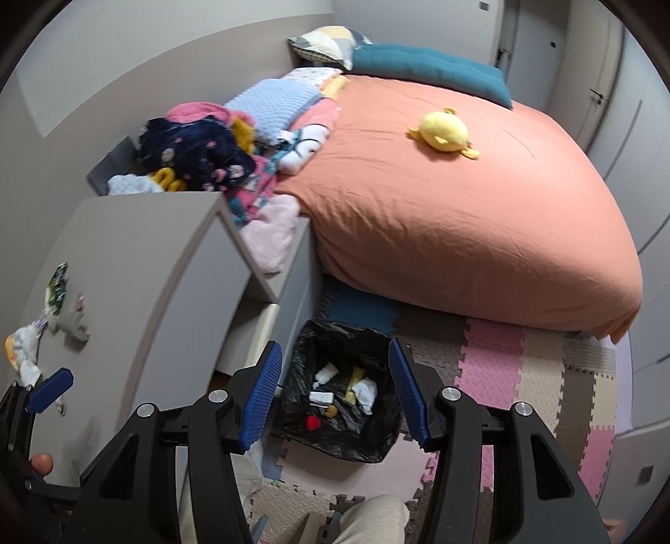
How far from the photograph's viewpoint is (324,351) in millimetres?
825

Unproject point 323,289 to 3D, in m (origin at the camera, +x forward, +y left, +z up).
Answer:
(1.037, 0.046, -0.032)

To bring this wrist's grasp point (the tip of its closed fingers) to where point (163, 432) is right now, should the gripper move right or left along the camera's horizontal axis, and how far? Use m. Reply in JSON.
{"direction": "left", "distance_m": 0.056}

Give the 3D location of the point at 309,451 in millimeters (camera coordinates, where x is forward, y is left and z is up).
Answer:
(760, 89, -597)

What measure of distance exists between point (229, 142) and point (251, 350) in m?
0.466

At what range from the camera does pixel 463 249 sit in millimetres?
657

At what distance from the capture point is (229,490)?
42 millimetres

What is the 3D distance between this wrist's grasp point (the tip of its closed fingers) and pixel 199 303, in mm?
257

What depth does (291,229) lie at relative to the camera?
658 millimetres

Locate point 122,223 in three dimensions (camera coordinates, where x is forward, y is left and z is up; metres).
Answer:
(0.303, 0.341, 0.094)

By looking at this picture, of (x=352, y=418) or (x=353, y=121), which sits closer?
(x=352, y=418)

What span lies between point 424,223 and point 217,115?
2.000ft

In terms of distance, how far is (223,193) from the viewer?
548 mm

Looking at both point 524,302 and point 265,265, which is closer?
point 265,265

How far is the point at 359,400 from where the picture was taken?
802mm

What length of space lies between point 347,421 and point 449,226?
0.699 m

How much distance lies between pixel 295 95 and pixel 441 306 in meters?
0.962

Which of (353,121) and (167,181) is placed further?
(353,121)

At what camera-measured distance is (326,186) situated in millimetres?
698

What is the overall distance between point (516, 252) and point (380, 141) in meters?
0.589

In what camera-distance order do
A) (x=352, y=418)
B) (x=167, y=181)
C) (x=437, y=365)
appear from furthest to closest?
(x=437, y=365) > (x=352, y=418) > (x=167, y=181)

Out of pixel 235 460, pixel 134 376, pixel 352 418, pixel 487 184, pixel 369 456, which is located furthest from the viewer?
pixel 352 418

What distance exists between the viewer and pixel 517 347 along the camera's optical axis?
0.871 metres

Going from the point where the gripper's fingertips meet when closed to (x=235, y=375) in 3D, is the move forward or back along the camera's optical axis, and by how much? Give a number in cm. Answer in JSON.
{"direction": "back", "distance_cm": 3.8}

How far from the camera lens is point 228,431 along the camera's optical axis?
0.063 m

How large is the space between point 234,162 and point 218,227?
0.998ft

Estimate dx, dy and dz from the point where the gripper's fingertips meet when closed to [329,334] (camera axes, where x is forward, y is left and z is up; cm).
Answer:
(63.1, 1.7, -12.3)
